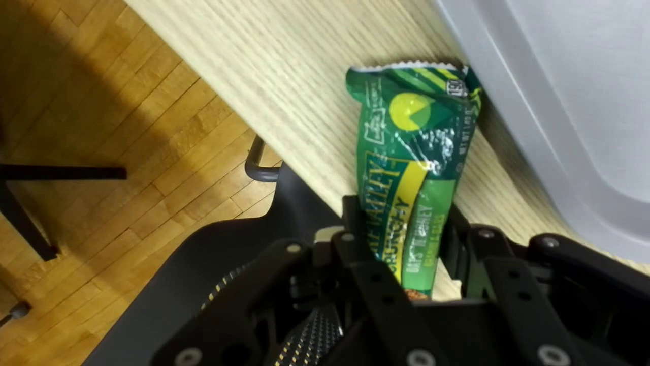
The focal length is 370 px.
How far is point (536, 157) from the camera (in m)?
0.14
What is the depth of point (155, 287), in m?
0.27
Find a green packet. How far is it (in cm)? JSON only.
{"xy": [418, 97], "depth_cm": 12.7}
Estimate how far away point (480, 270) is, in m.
0.11
